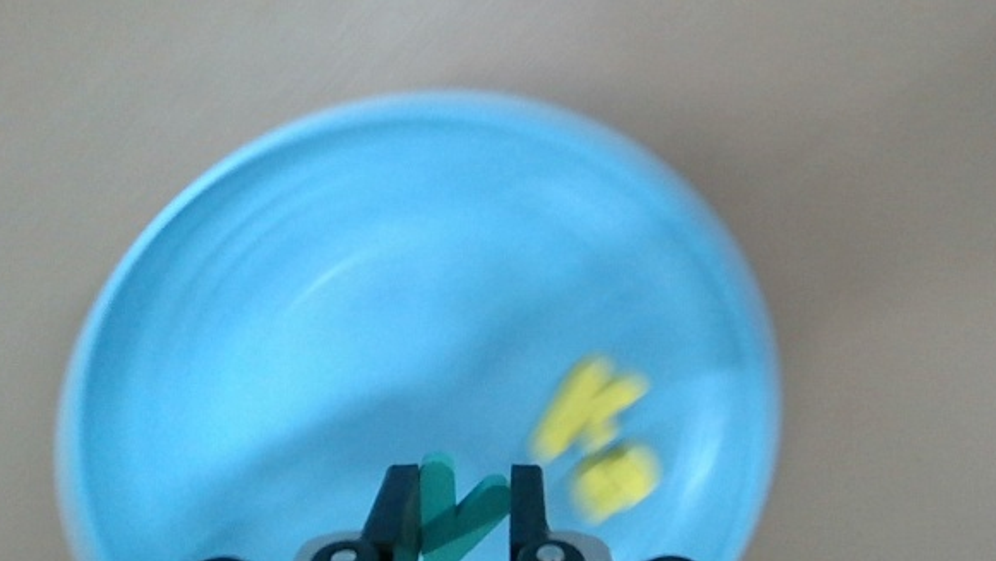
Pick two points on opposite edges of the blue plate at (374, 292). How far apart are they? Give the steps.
True size ~ 20.9 cm
Edges: (74, 358), (767, 325)
Size in pixels = sqrt((767 - 74)**2 + (358 - 325)**2) = 694 px
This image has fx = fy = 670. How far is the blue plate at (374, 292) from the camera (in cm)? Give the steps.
Depth = focal length * true size / size in pixels = 670 * 20.9 / 694 = 20.2 cm
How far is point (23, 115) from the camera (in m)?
0.183
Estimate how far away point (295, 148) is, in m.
0.177
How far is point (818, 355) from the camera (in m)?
0.228
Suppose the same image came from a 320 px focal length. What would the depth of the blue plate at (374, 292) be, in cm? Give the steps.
Depth = focal length * true size / size in pixels = 320 * 20.9 / 694 = 9.6 cm
